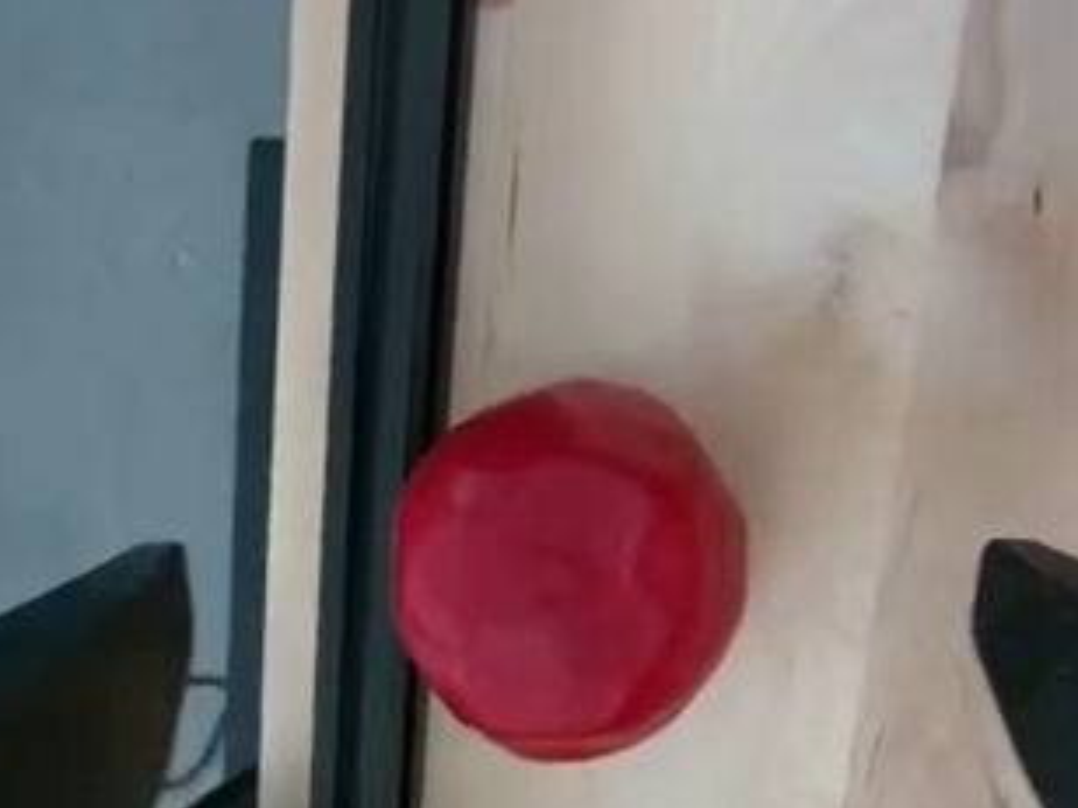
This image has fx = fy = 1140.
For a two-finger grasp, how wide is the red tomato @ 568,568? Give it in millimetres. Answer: 62 millimetres
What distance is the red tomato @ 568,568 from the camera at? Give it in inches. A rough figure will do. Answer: 7 inches
